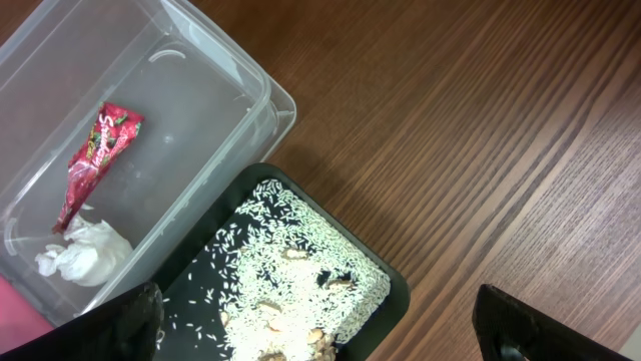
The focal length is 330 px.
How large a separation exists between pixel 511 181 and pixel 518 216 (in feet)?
0.113

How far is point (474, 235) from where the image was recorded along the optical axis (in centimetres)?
31.4

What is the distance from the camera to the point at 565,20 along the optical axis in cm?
32.8

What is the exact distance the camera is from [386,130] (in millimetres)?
325

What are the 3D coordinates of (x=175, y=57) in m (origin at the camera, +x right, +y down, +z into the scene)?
(-0.148, -0.127, 0.338)

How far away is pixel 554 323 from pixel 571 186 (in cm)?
31.5

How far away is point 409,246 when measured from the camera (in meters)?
0.315

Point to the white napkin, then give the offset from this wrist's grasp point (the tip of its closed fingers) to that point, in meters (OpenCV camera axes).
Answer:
[86,250], offset (-0.207, 0.029, 0.195)

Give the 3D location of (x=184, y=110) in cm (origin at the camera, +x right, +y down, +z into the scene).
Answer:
(-13.7, -7.1, 33.4)

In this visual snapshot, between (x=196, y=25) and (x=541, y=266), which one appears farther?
(x=541, y=266)

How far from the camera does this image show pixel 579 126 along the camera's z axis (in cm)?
31.8

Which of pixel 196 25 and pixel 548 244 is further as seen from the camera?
pixel 548 244

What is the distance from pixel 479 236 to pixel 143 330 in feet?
1.003

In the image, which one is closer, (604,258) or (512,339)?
(512,339)

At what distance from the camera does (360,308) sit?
30.9 centimetres

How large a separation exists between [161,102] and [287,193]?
0.162 metres

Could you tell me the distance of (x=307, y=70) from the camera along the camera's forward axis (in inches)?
13.12

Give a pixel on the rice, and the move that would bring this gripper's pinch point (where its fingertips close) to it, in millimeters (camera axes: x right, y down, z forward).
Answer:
(290, 262), offset (-26, 46, 222)

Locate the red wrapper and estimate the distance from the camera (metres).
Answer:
(95, 159), 0.317 metres

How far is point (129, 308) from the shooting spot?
79 mm
